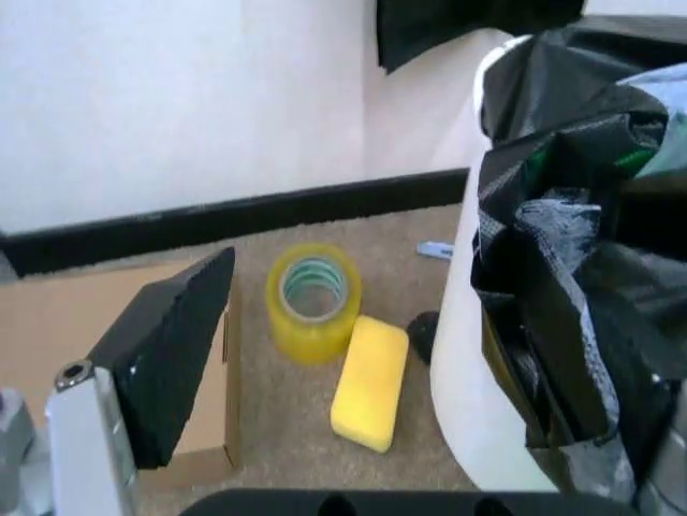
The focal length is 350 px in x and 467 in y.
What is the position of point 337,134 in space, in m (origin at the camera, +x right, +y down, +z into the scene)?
(-0.006, -0.133, 0.498)

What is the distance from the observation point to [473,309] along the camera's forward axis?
0.31 meters

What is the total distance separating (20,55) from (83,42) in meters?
0.06

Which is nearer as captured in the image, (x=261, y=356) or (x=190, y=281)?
(x=190, y=281)

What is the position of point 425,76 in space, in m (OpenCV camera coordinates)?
(0.116, -0.189, 0.482)

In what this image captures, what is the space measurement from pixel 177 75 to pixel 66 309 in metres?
0.23

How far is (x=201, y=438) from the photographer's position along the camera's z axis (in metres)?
0.32

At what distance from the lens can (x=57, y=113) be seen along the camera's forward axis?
0.40 meters

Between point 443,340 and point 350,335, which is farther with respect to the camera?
point 350,335

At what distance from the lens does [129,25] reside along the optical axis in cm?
36.9

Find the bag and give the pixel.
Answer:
(569, 269)

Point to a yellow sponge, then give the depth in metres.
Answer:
(371, 382), 0.393 metres

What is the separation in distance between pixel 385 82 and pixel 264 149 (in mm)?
180

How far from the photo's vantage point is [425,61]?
0.47 m

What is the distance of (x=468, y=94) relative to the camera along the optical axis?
51.0 centimetres

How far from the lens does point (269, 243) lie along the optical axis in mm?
542

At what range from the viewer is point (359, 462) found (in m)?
0.37

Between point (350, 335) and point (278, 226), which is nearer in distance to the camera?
point (350, 335)

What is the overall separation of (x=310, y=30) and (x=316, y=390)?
1.054 feet

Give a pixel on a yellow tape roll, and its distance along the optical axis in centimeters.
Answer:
(311,301), 48.4 centimeters
